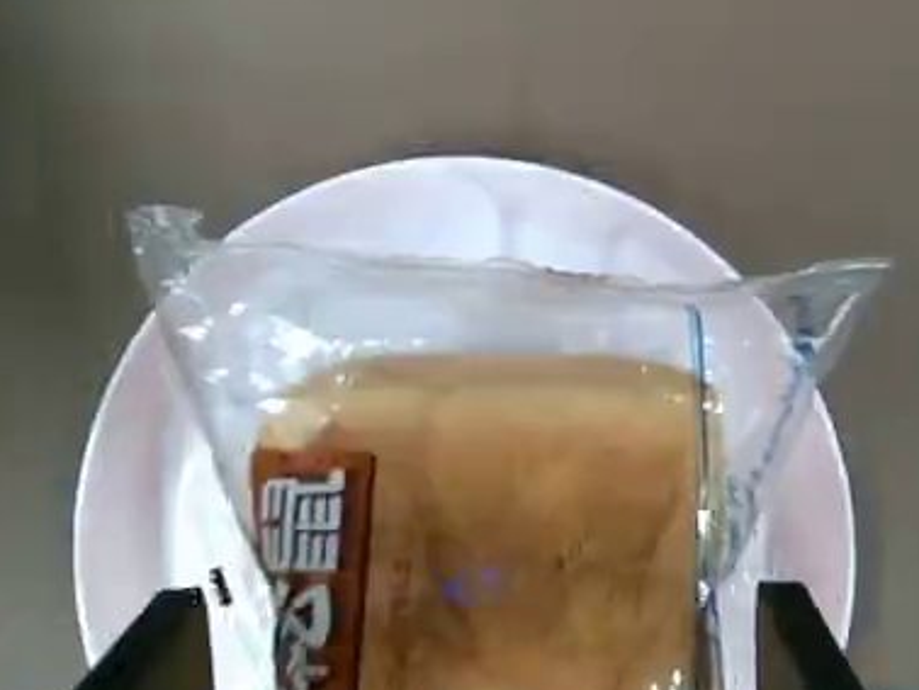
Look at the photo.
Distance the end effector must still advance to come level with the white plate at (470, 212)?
8.7 centimetres
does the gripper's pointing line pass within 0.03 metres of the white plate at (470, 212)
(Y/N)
N
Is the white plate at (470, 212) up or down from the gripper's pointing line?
up
